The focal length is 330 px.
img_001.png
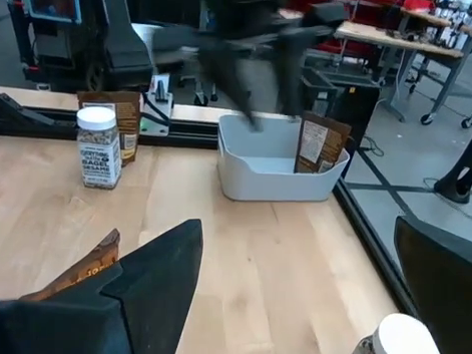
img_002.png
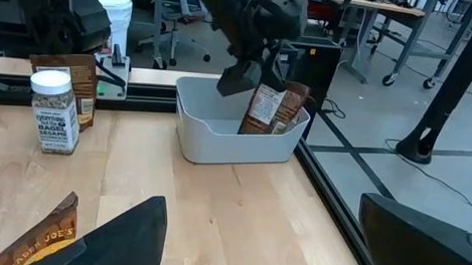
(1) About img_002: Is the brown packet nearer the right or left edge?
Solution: left
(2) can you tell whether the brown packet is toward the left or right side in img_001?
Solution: right
